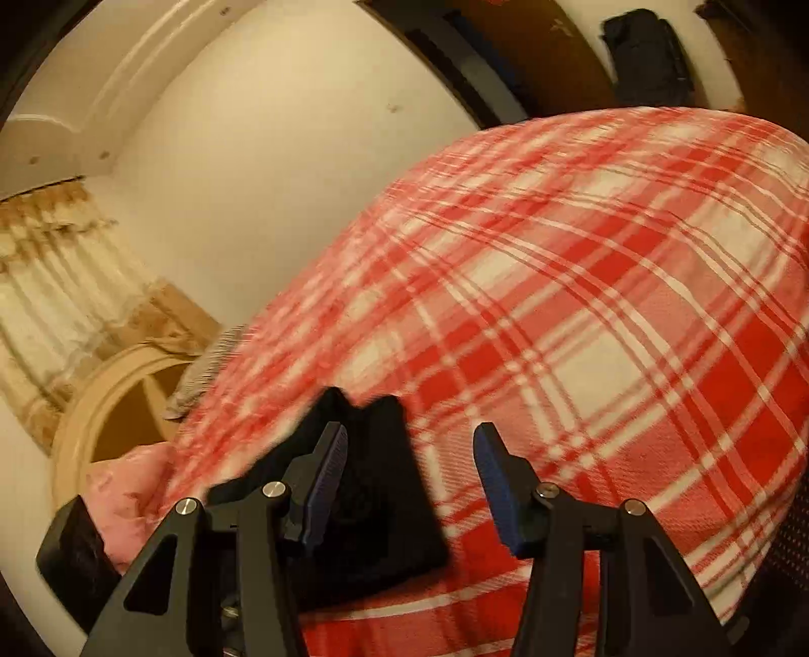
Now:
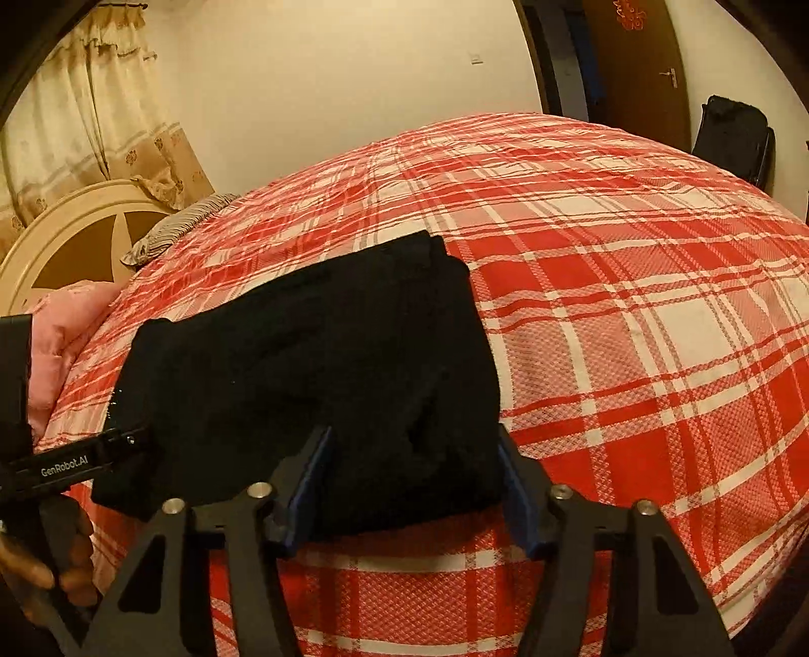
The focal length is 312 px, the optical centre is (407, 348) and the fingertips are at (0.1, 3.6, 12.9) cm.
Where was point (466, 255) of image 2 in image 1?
[407, 376]
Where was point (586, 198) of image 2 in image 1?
[499, 254]
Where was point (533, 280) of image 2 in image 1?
[451, 385]
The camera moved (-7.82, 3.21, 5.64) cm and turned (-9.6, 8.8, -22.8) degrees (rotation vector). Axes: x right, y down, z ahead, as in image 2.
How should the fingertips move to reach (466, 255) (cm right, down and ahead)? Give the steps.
In image 1: (407, 376)
Lens distortion: small
Without the rotation = (407, 376) rotated by (9.6, -8.8, 22.8) degrees = (359, 313)
Disparity in x = 359 − 466 = -107 px
Pixels from centre = 359 − 407 = -48 px
Depth = (focal length × move right − pixels from centre × move ahead) / disparity = (312 × (-7.82) − (-48) × 5.64) / (-107) = (-2439.84 − (-270.72)) / (-107) = -2169.12 / (-107) = 20.3 cm
Right of the camera ≈ 4.0 cm
Down from the camera ≈ -6.3 cm
From the fingertips = (right, down, depth) − fingertips = (4.0, -6.3, 20.3) − (0.1, 3.6, 12.9) = (3.9, -9.9, 7.4) cm
Between the fingers? no
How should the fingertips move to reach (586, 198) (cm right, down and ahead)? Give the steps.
In image 1: (499, 254)
Lens distortion: too large to triangulate
Estimated depth ≈ 22.7 cm
Right of the camera ≈ 16.4 cm
Down from the camera ≈ -13.7 cm
From the fingertips = (right, down, depth) − fingertips = (16.4, -13.7, 22.7) − (0.1, 3.6, 12.9) = (16.3, -17.3, 9.8) cm
Between the fingers? no
